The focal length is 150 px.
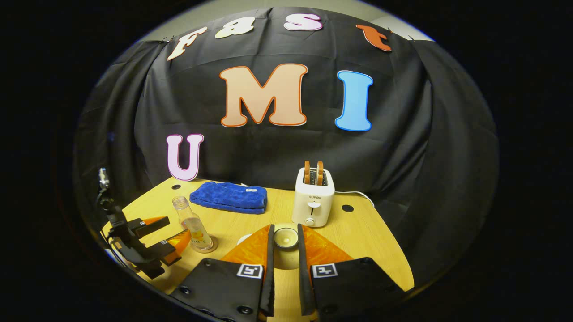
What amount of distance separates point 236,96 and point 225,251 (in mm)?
667

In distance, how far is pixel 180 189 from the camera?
1.959ft

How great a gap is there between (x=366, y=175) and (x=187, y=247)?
2.547 feet

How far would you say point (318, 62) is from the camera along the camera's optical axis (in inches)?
17.56

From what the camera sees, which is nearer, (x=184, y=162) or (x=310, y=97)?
(x=310, y=97)

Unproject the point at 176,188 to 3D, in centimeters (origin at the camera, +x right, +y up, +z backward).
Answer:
(-59.7, -14.1, -59.7)

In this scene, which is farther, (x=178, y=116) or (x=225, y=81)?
(x=178, y=116)

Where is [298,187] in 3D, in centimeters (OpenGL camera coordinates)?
(3.7, -7.6, -43.1)

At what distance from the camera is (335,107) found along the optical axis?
0.524 m

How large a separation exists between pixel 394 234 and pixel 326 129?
832mm

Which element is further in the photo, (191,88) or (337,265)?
(191,88)

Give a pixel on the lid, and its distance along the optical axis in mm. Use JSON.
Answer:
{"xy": [285, 238], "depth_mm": 123}

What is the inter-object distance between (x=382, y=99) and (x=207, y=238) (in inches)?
33.56

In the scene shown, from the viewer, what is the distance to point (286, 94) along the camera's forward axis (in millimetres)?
525

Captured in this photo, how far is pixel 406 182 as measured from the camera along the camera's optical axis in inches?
21.47

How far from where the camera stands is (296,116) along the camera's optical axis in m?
0.566

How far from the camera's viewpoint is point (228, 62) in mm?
454

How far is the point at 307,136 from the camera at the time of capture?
0.599 meters
